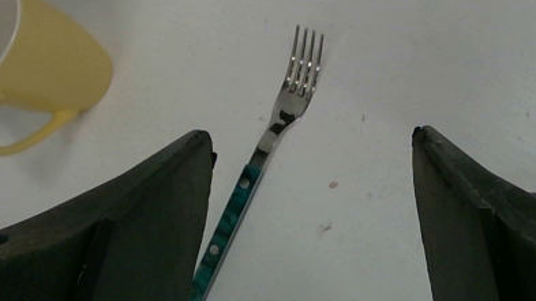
**Determine the axial distance between the fingertips and the teal-handled fork at (280, 109). Roughly is fine.**
14 cm

**Relative to the TCP, is the teal-handled fork at (280, 109) off to the right? Answer yes or no.**
no

